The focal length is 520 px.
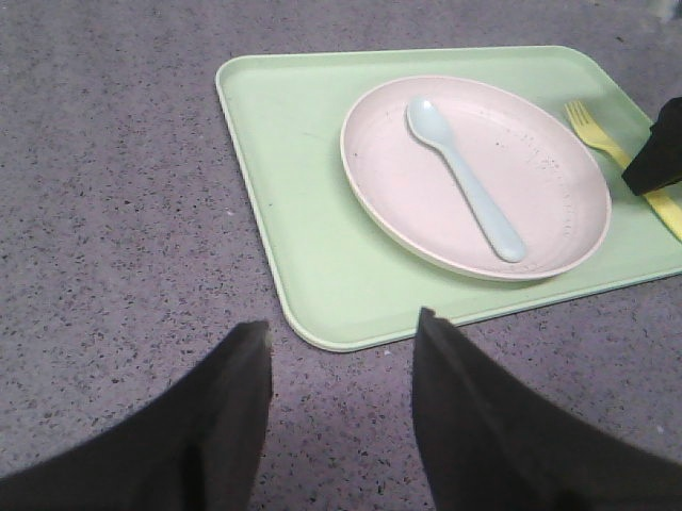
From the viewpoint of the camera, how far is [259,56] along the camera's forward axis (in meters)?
0.430

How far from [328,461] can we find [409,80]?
29.6 cm

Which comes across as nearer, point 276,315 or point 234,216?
point 276,315

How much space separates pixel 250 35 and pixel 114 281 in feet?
0.893

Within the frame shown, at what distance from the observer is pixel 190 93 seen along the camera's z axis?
0.408m

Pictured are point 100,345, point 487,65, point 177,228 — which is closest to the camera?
point 100,345

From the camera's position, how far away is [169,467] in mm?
65

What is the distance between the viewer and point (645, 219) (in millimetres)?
410

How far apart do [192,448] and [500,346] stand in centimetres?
27.6

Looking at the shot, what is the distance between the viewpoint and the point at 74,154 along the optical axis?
349mm

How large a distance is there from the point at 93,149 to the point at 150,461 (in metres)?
0.334

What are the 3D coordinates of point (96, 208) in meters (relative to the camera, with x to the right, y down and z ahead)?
(-0.152, -0.015, 0.326)

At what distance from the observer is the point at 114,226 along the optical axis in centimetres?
32.0

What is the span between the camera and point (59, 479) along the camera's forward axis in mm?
61

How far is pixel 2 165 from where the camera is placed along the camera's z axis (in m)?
0.333

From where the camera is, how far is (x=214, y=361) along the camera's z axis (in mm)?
95

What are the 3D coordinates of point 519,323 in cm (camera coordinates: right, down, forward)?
(11.2, 5.8, 33.1)

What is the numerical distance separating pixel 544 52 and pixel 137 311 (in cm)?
45.7

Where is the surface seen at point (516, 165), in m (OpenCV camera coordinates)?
(0.138, -0.053, 0.416)

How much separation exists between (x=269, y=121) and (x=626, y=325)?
288 mm

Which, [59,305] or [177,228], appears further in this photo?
[177,228]

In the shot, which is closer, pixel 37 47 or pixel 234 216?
pixel 234 216

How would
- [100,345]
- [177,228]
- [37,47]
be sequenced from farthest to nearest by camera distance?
[37,47], [177,228], [100,345]
